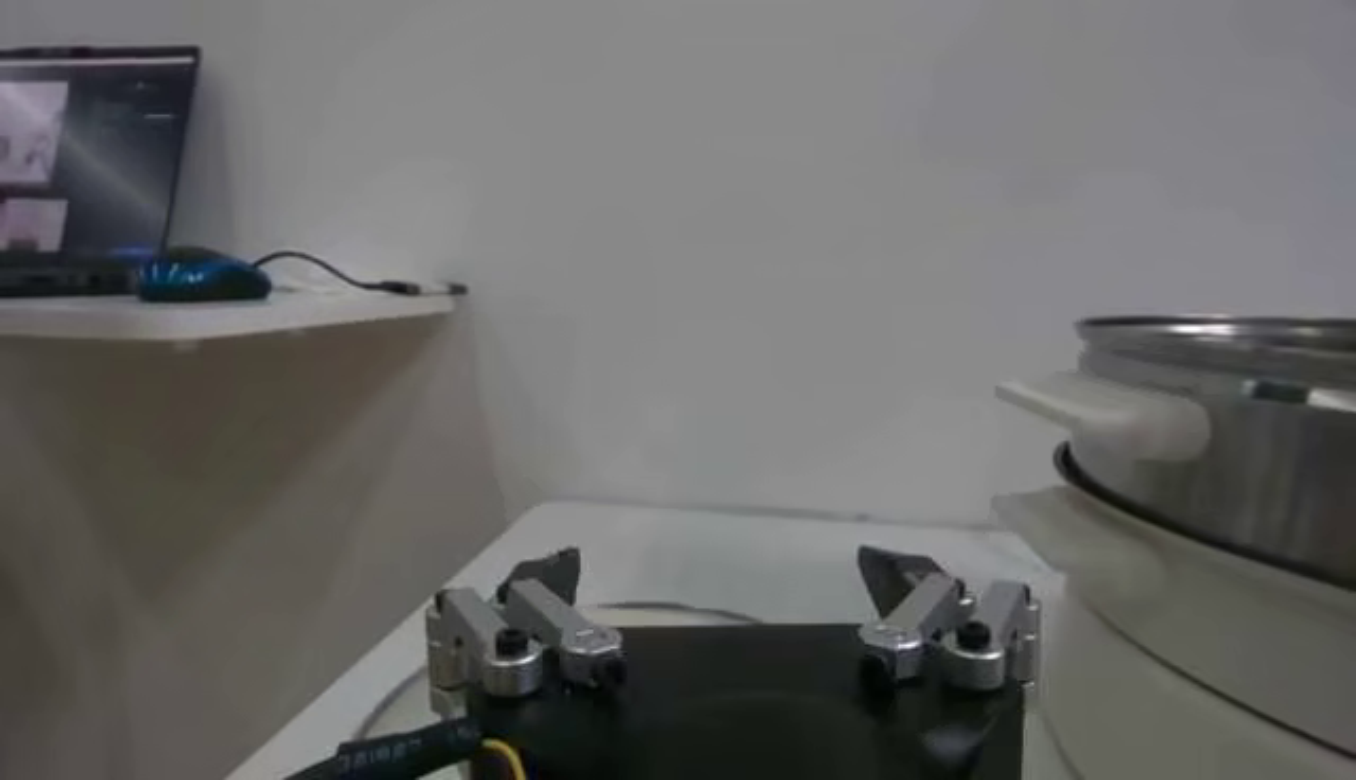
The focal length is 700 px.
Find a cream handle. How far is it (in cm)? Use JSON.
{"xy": [1140, 422], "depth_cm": 25.2}
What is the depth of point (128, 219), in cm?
71.3
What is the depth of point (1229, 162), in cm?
58.1
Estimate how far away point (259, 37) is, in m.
0.696
